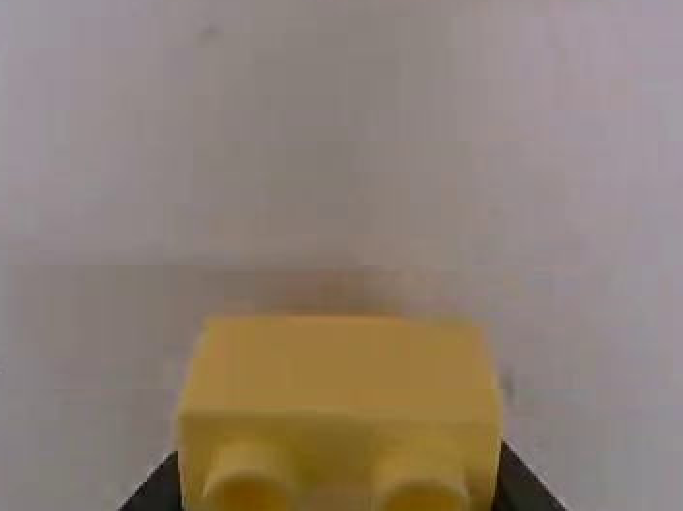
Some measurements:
<question>What 3D move, in the hand's own frame, puts the fingertips on the yellow block @ (337, 397)? I need it in centimeters. Tell me briefly.</question>
<answer>You'd move 0.0 cm left, 2.2 cm up and 0.9 cm back.</answer>
